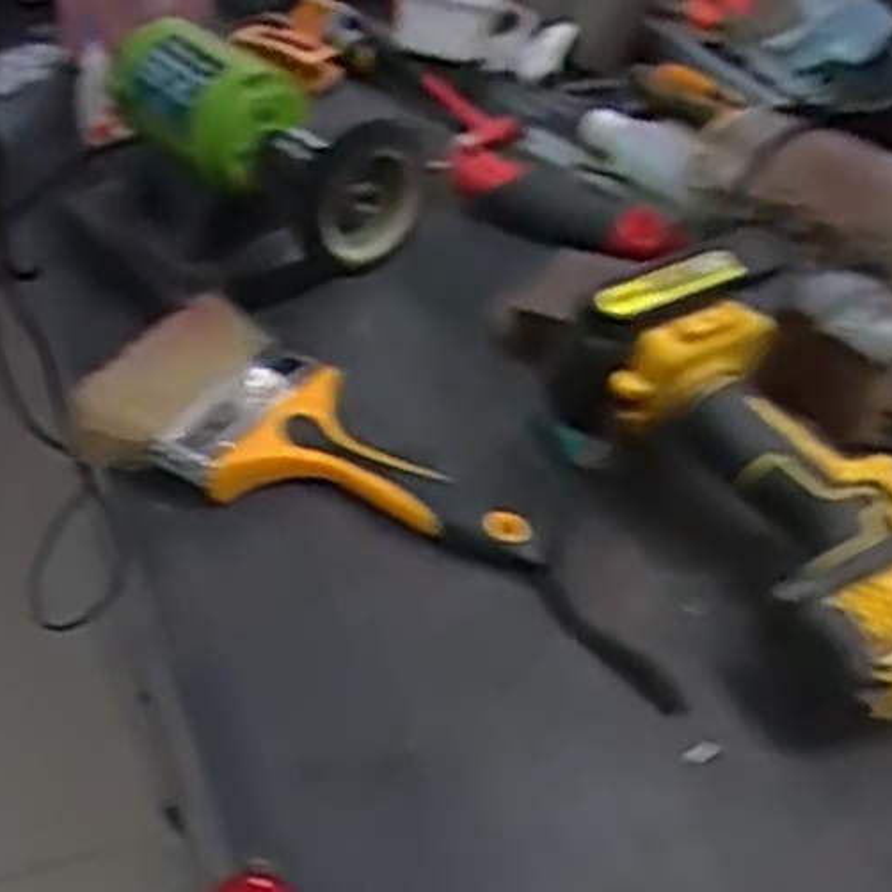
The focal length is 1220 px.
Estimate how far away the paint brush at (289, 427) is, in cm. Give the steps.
Edges: (72, 390), (539, 538)
Actual span parallel to the image plane: about 23.4 cm
Span in the image = sqrt((539 - 72)^2 + (538 - 390)^2) = 490 px
Distance from the camera = focal length * actual span / span in the image = 1220 * 23.4 / 490 = 58.3 cm
